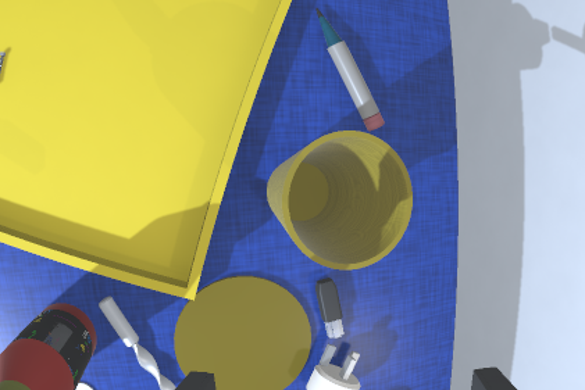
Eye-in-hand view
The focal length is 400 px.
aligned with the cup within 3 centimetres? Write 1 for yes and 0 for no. 0
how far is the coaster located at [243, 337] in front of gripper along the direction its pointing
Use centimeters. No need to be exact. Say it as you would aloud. twelve centimetres
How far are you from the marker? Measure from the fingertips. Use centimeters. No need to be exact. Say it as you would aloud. twenty-one centimetres
